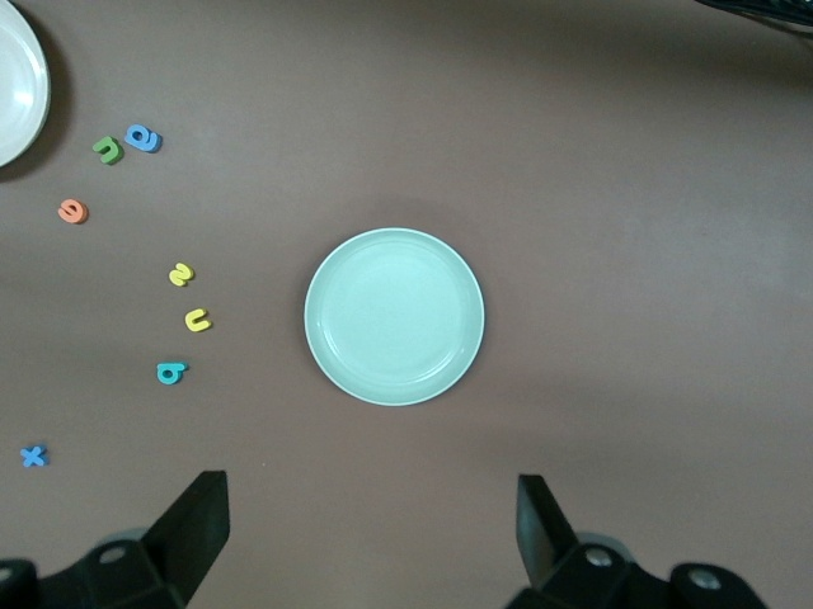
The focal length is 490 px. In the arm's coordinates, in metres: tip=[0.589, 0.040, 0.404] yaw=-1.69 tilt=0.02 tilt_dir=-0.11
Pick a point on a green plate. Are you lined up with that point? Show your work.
Green plate: pixel (393, 319)
Going straight down, the gripper lands at: (397, 325)
Gap right in the picture ≈ -0.004 m
Gap up in the picture ≈ 0.009 m
Picture right, in the arm's axes = (cos(yaw), sin(yaw)) = (cos(-1.69), sin(-1.69)) = (-0.119, -0.993)
Picture up, in the arm's axes = (-sin(yaw), cos(yaw)) = (0.993, -0.119)
Move = gap right * picture right + gap up * picture up = -0.004 * (-0.119, -0.993) + 0.009 * (0.993, -0.119) = (0.009, 0.003) m
Target = tip + move = (0.589, 0.040) + (0.009, 0.003) = (0.598, 0.043) m
Length of the move = sqrt(0.009^2 + 0.003^2) = 0.009 m
Lined up (within 0.02 m)? 0.009 < 0.02, so yes
